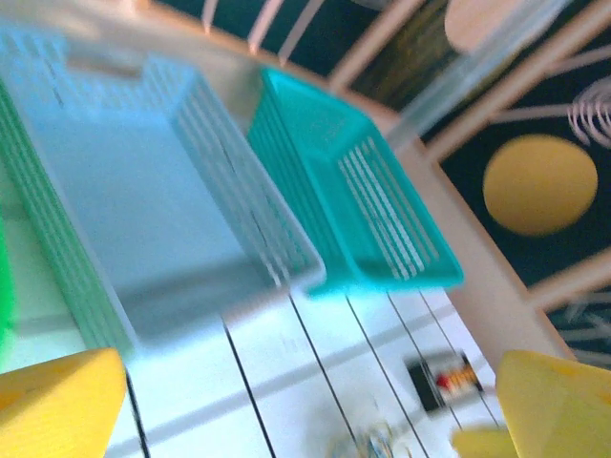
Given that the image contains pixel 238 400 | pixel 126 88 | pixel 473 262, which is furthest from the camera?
pixel 473 262

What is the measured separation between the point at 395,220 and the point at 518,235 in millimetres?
268

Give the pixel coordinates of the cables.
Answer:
(374, 444)

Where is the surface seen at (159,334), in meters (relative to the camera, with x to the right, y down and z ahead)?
(-0.122, 0.088, 0.319)

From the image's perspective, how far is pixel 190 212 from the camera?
0.419m

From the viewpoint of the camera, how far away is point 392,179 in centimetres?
63.1

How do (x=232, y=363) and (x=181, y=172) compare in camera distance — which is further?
(x=181, y=172)

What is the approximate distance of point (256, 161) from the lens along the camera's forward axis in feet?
1.350

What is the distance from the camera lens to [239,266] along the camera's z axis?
0.417 m

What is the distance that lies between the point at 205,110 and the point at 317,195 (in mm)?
170

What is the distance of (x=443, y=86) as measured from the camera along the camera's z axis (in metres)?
0.760

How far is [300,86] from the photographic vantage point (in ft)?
1.839

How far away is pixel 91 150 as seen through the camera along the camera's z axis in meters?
0.379

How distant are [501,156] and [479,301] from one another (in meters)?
0.287

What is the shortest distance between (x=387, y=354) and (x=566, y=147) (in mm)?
488

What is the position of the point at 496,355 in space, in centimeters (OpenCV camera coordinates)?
(37.0, 23.8, 71.8)

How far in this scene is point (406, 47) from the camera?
0.634 meters

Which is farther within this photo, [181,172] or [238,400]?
[181,172]
